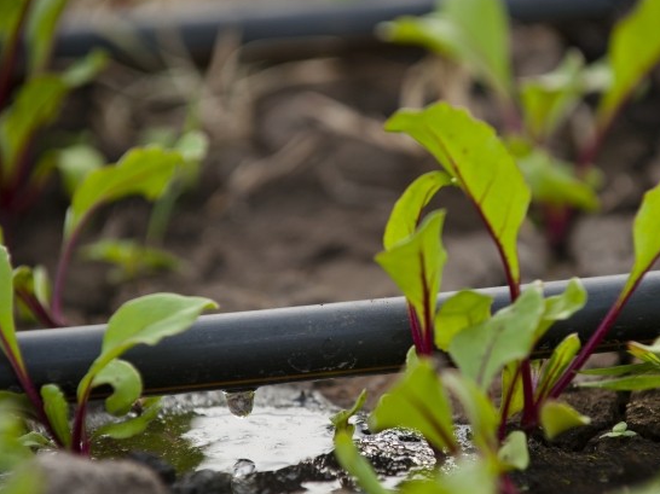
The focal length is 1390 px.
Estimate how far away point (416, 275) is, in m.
0.332
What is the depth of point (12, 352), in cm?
35.8
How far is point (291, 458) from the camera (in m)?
0.362
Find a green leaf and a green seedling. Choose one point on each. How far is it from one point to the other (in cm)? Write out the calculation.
Green leaf: at (475, 170), depth ≈ 34.9 cm
Green seedling: at (514, 324), depth ≈ 32.2 cm
Offset in the image plane ≈ 3.8 cm
Depth offset = 34.9 − 32.2 = 2.7 cm
Distance = √(offset in the image plane² + depth offset²) = √(3.8² + 2.7²) = 4.7 cm
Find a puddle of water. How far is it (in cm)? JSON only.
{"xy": [259, 437], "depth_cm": 38.2}
